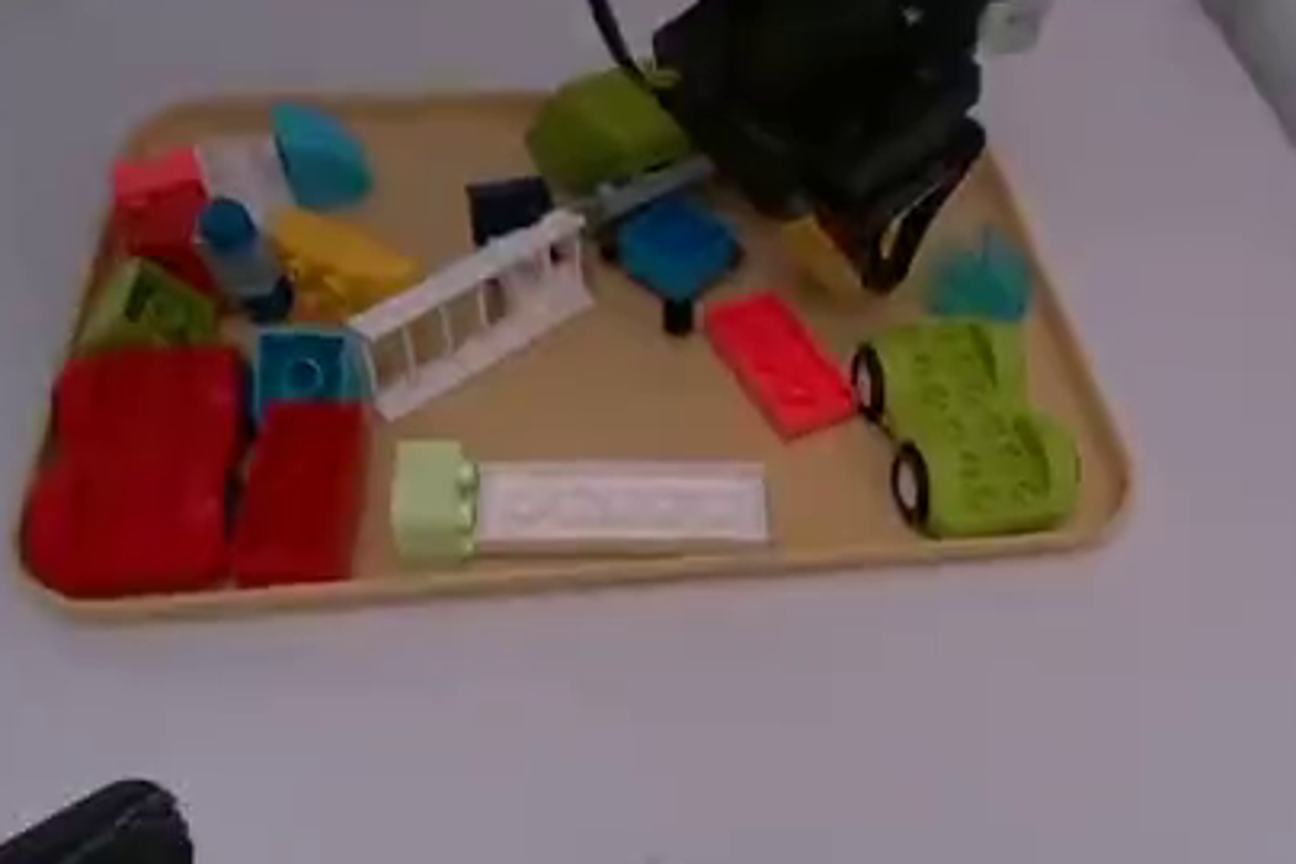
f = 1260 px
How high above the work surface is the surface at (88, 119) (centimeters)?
Its height is 0.0 cm.
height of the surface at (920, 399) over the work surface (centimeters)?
Its height is 2.6 cm.
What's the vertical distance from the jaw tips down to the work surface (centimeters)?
I'd estimate 26.0 cm.
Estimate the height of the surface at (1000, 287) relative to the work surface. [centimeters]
Its height is 1.8 cm.
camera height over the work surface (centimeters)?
The camera is at 35.2 cm.
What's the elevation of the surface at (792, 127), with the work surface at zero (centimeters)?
Its height is 11.4 cm.
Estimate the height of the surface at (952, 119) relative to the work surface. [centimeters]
Its height is 11.7 cm.
